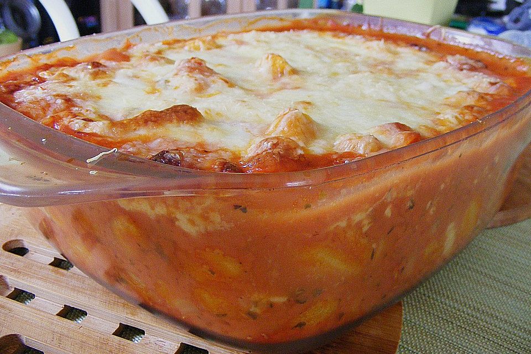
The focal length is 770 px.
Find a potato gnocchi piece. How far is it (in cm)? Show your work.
Pixel: (274, 155)
Edges: (244, 161), (302, 150)
Span in pixels = √((302 − 244)² + (161 − 150)²) = 59 px
Actual span ≈ 2.3 cm
Distance from the camera = focal length × actual span / span in pixels = 770 × 2.3 / 59 = 30.0 cm
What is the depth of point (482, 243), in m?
0.390
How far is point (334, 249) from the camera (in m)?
0.276
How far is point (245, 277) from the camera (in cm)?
27.1
